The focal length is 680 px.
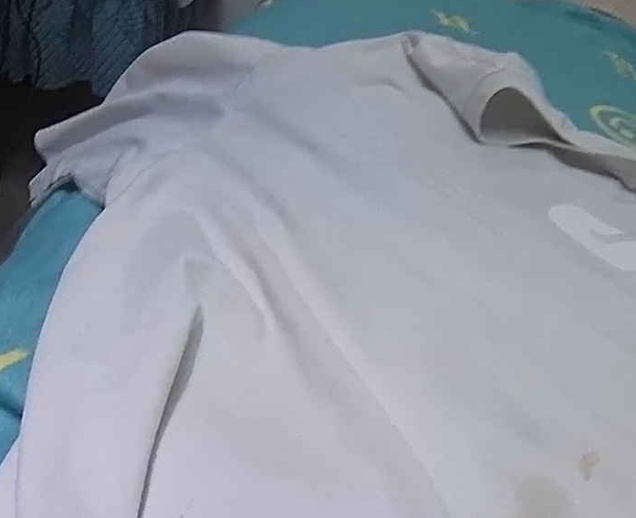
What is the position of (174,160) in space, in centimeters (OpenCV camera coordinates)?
(-7.2, -5.0, 33.5)

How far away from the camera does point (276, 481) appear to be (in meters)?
0.20

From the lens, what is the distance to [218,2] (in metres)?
1.18

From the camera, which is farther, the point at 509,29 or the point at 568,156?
the point at 509,29

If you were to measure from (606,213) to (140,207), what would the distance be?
25.0 centimetres

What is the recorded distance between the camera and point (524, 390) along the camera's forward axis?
0.24 meters

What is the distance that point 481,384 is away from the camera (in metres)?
0.24

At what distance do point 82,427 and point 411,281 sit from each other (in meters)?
0.14

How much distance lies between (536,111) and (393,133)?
103 millimetres

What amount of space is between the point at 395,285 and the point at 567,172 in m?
0.18

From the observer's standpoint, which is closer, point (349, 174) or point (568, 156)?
point (349, 174)

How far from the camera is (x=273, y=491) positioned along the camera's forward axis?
195 millimetres

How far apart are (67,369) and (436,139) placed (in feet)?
0.84

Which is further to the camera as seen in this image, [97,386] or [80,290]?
[80,290]

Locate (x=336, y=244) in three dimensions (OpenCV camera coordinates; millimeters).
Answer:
(8, -6, 289)

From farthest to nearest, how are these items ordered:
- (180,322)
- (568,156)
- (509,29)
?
(509,29)
(568,156)
(180,322)

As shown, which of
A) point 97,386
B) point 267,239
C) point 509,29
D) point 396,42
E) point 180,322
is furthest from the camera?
point 509,29

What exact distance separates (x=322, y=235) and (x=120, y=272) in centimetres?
8.8

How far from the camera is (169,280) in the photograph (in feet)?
0.84

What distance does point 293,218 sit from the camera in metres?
0.30

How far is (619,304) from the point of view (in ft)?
0.98

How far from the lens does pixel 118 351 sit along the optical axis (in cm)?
22.1

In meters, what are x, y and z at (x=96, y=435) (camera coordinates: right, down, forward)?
(-0.069, 0.050, 0.196)
